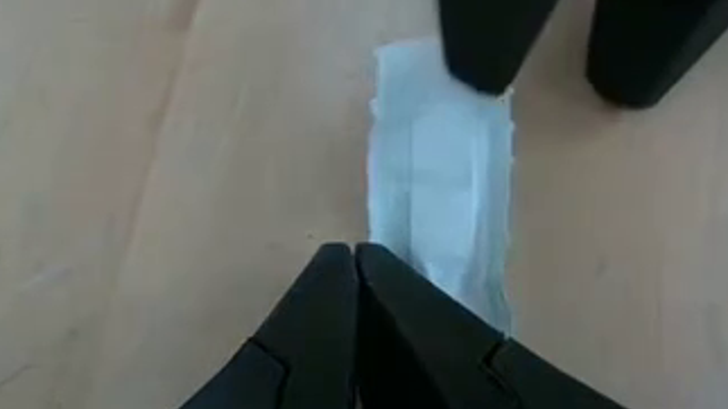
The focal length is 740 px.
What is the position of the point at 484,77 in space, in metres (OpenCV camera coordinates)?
(0.016, -0.017, 0.099)

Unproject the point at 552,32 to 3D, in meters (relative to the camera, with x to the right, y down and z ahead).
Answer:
(0.026, -0.024, 0.104)

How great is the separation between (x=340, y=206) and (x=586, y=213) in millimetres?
30

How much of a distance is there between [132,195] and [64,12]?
3.3cm

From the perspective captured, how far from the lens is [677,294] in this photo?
3.48 inches

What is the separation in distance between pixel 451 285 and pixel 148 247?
37mm

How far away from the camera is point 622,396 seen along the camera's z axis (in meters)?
0.084

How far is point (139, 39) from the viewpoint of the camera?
0.102 metres

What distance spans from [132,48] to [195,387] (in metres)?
0.048

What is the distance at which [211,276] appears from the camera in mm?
89

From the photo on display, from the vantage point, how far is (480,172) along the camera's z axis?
0.095m

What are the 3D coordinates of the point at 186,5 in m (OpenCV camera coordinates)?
(-0.026, -0.029, 0.105)

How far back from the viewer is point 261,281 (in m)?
0.089

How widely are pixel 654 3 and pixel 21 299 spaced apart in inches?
3.41

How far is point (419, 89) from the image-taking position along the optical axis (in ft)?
0.326

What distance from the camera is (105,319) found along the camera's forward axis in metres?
0.087

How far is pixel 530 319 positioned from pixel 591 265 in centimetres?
1.0

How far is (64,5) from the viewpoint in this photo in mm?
105
